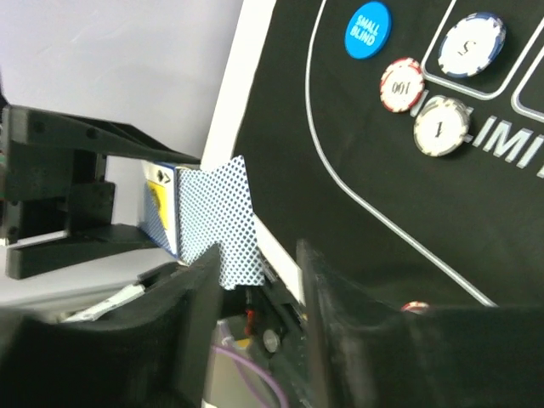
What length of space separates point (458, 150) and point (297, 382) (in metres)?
0.335

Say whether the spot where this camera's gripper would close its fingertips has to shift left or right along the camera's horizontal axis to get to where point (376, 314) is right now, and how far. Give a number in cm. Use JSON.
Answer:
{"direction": "right", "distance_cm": 2.8}

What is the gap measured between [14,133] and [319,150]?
0.903 feet

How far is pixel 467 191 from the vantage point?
0.254 m

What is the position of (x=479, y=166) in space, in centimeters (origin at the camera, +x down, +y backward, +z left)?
(-2.9, -24.7, -15.3)

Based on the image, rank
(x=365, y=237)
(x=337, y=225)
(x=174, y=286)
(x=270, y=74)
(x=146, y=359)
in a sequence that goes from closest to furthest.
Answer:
1. (x=146, y=359)
2. (x=174, y=286)
3. (x=365, y=237)
4. (x=337, y=225)
5. (x=270, y=74)

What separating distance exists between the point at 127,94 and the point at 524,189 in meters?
0.539

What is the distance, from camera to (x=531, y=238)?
8.77 inches

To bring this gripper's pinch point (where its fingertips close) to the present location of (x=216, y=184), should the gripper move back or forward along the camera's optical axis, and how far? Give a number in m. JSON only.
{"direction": "forward", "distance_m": 0.039}

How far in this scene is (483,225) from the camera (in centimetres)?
24.6

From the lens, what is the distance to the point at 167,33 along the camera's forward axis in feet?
1.689

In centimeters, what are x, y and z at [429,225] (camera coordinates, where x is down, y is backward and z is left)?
(1.7, -27.9, -13.1)

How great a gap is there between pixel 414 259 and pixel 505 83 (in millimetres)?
151

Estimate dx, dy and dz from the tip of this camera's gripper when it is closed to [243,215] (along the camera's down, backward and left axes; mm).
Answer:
(-15, -17, 9)

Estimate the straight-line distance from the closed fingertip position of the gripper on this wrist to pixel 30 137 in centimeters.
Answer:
17.4

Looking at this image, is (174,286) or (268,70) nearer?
(174,286)

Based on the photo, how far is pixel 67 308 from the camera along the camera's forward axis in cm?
64.7

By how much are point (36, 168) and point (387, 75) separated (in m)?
0.292

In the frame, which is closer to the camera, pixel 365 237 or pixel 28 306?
pixel 365 237

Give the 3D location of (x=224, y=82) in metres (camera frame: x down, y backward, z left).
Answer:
(-0.203, -0.547, 0.081)

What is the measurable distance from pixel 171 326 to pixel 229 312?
419 mm

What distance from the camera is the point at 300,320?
423 millimetres

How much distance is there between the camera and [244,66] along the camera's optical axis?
49.8 centimetres

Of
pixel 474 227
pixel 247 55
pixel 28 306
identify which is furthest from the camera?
pixel 28 306

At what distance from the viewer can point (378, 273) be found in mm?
321

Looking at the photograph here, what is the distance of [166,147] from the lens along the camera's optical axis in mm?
292

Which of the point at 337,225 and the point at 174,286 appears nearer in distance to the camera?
the point at 174,286
